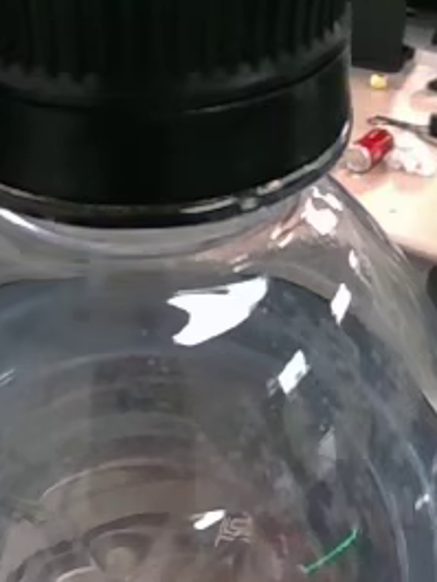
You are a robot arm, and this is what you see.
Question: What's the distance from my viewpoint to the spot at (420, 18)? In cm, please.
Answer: I'd estimate 590.5 cm.

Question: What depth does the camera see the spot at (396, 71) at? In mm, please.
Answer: I'd say 2132 mm.

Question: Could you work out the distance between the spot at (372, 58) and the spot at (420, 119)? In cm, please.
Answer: It's about 36.8 cm.

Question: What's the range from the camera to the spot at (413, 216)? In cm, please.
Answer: About 141.0 cm.

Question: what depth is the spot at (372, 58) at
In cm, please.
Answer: Estimated at 213.2 cm.

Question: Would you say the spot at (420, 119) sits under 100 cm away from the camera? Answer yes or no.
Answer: no

